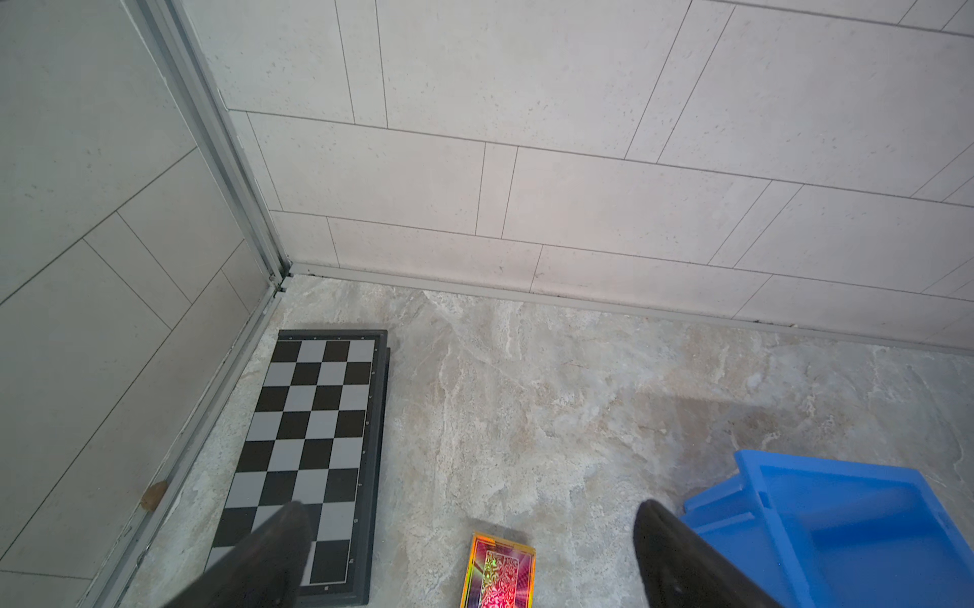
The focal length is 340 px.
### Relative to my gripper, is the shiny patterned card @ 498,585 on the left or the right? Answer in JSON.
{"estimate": "right"}

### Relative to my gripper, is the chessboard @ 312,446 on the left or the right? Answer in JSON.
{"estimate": "left"}

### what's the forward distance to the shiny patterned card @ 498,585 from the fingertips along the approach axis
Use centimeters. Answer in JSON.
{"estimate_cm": 9.5}

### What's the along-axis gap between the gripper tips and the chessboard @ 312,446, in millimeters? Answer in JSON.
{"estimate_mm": 170}

